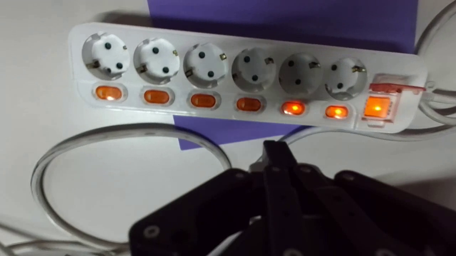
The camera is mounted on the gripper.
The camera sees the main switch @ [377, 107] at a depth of 25 centimeters.
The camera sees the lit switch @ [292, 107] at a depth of 24 centimeters.
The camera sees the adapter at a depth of 24 centimeters.
